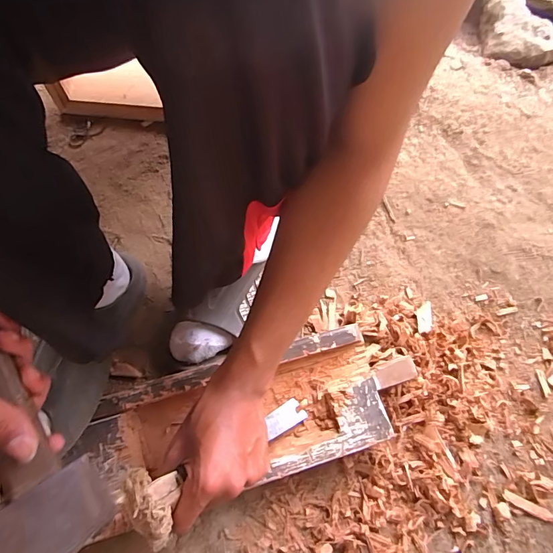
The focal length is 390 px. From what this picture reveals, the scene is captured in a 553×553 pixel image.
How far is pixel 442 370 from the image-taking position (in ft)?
1.63

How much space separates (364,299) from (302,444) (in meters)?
0.22

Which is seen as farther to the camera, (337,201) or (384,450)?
(384,450)

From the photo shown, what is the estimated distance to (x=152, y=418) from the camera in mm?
439

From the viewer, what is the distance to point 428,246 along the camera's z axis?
0.58 m

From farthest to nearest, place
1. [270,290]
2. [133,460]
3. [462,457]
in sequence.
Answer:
[462,457] > [133,460] > [270,290]

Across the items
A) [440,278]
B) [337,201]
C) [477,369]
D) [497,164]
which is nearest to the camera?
[337,201]

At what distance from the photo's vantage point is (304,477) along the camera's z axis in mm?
458

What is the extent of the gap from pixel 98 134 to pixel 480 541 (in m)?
0.77

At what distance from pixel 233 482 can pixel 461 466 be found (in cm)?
28.5

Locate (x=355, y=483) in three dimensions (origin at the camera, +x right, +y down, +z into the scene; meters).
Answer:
(0.092, 0.240, 0.449)

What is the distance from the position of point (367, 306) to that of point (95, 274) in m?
0.35

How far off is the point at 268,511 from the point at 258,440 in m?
0.13

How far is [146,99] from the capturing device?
0.66 m

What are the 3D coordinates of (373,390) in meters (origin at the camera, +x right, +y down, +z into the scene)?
(0.109, 0.128, 0.433)

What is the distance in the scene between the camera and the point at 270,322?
1.154 ft

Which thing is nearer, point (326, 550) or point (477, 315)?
point (326, 550)

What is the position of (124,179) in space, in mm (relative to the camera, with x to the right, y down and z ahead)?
(-243, -156, 617)

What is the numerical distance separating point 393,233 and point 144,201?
1.287 feet

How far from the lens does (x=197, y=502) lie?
0.32 metres

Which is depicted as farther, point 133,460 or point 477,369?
point 477,369

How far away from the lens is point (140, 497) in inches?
12.06

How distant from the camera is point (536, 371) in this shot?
0.51 meters
